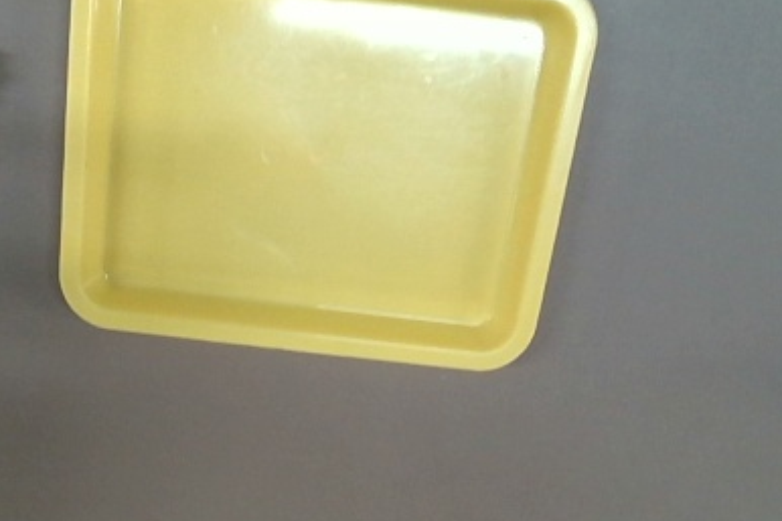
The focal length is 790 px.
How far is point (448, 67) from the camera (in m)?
0.525
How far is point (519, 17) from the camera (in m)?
0.515
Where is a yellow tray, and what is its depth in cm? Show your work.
Location: (319, 140)
Edges: (67, 121), (566, 179)
Size in the image = √((566 - 67)² + (179 - 121)²) = 502 px
Actual size ≈ 33.1 cm
Depth = focal length · actual size / size in the image = 790 · 33.1 / 502 = 52.1 cm
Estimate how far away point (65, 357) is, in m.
0.585
